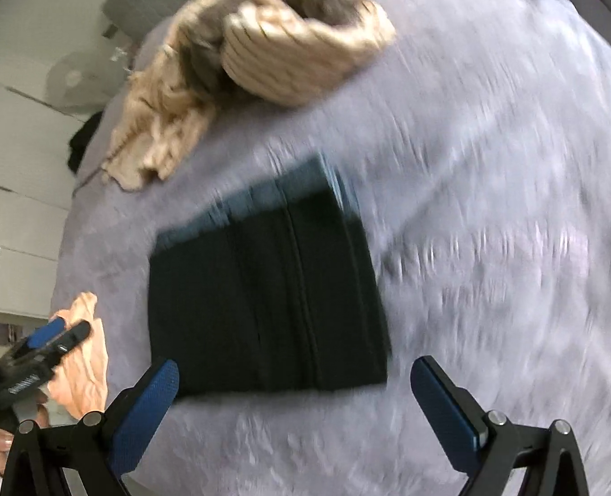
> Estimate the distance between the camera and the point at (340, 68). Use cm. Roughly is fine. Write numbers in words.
twenty-nine centimetres
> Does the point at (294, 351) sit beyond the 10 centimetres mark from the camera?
yes
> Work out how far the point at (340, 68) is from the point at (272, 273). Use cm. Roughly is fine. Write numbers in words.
twenty-seven centimetres
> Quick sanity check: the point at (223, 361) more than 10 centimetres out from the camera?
yes
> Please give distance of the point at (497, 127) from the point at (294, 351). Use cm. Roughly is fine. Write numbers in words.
twenty-nine centimetres
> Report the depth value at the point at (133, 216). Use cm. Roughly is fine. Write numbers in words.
forty-nine centimetres
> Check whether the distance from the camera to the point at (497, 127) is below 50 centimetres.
yes
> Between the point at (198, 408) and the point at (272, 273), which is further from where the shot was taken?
the point at (198, 408)
